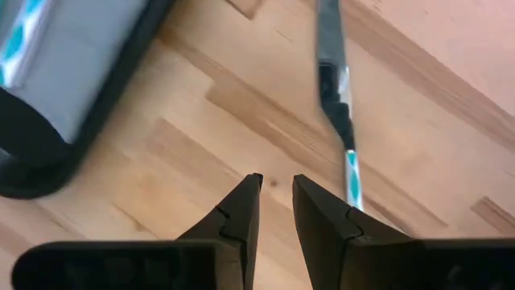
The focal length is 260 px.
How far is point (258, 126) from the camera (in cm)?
17.6
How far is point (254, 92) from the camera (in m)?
0.171
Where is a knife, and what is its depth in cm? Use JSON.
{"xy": [333, 68], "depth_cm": 15.9}
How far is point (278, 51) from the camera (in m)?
0.162
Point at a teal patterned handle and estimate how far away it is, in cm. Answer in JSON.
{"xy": [355, 196], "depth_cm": 17.2}
